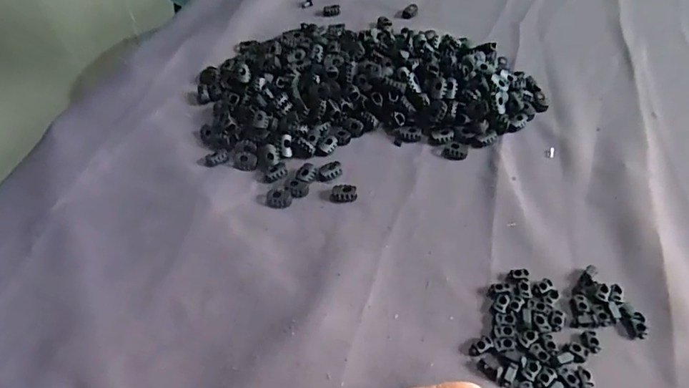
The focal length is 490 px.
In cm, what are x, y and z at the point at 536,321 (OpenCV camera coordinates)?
(13.7, 9.1, 35.0)

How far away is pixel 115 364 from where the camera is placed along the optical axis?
13.46 inches

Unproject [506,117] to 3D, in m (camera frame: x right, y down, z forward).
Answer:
(0.160, -0.076, 0.485)

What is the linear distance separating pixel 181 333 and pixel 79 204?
0.17m

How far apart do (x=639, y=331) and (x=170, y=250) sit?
1.170ft

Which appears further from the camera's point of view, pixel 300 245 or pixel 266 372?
pixel 300 245

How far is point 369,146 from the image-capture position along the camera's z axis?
1.587 ft

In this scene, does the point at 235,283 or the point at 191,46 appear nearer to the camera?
the point at 235,283

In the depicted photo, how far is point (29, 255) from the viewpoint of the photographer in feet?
1.31

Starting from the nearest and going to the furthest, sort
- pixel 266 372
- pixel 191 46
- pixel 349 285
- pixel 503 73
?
pixel 266 372 → pixel 349 285 → pixel 503 73 → pixel 191 46

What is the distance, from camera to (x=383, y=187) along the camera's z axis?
447mm

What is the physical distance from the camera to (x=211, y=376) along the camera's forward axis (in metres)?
0.33

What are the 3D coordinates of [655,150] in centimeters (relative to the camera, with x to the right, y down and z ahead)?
(29.1, -4.0, 45.8)

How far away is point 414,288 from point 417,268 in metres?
0.02

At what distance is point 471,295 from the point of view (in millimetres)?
372

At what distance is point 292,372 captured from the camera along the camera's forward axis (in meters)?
0.33

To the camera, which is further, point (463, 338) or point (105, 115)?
point (105, 115)

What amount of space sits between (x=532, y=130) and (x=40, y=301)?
1.496 ft

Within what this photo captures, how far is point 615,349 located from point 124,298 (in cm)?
35.7

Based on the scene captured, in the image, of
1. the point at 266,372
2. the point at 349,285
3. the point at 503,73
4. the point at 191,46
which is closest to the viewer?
the point at 266,372

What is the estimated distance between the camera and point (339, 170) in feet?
1.51

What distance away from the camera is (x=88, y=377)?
33.6cm

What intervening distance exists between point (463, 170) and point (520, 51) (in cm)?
21.1
